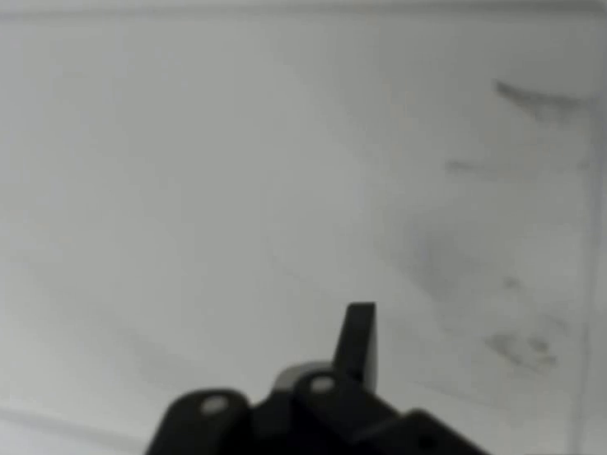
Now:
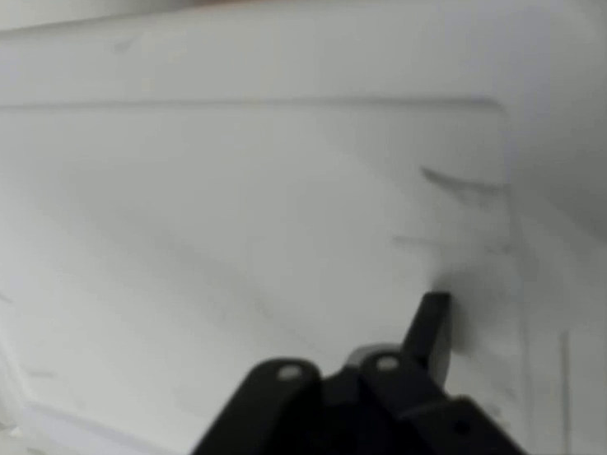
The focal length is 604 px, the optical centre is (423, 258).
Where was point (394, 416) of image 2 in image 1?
on the gripper
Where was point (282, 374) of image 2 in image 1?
on the gripper
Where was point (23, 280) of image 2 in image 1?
out of view
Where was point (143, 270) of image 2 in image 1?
[117, 220]
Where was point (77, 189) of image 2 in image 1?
[44, 125]
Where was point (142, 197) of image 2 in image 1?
[133, 133]
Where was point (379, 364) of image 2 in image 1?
on the gripper
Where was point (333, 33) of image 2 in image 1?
out of view
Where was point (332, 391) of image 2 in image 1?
on the gripper
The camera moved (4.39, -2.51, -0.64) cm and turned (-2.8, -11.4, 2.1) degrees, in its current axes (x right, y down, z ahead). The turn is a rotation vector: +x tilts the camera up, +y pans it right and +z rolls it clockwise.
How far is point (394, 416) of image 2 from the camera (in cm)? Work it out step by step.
In image 1: it moves with the camera, so can't triangulate
Depth by eye ≈ 10.6 cm
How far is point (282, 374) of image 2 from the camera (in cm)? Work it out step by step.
In image 1: it moves with the camera, so can't triangulate
Depth by eye ≈ 11.5 cm
